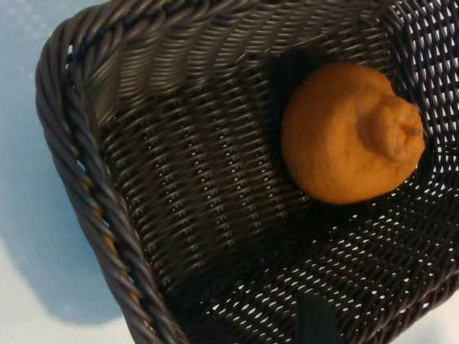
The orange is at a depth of 6.9 inches.
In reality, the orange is 2.5 inches wide.
